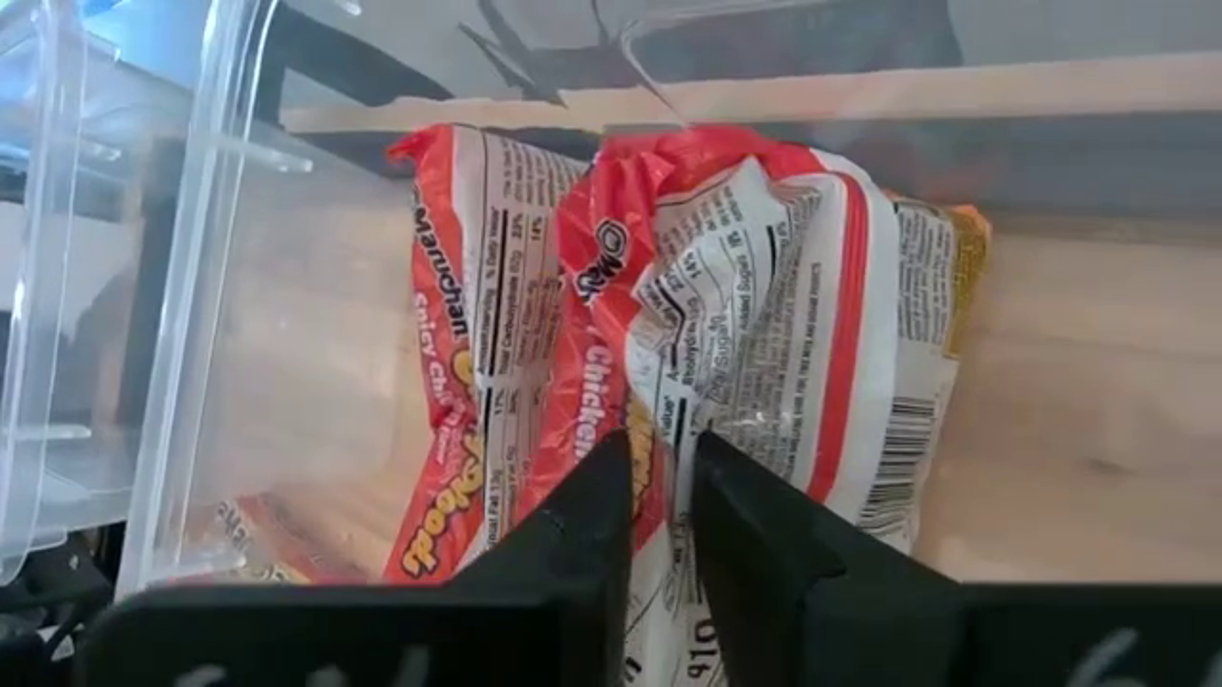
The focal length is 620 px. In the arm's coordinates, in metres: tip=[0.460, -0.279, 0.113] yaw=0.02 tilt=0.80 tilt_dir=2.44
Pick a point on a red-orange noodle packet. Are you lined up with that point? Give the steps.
Red-orange noodle packet: pixel (766, 327)
Spot straight below the gripper: (667, 451)
Error right in the picture ≈ 0.016 m
Error up in the picture ≈ 0.022 m
Picture right, in the arm's axes = (cos(yaw), sin(yaw)) = (cos(0.02), sin(0.02)) = (1.000, 0.020)
Picture up, in the arm's axes = (-sin(yaw), cos(yaw)) = (-0.020, 1.000)
Move = error right × picture right + error up × picture up = 0.016 × (1.000, 0.020) + 0.022 × (-0.020, 1.000) = (0.016, 0.022) m
New position = tip + move = (0.460, -0.279) + (0.016, 0.022) = (0.476, -0.257) m
Length of the move = √(0.016² + 0.022²) = 0.027 m
Lined up (within 0.02 m)? 0.027 ≥ 0.02, so no
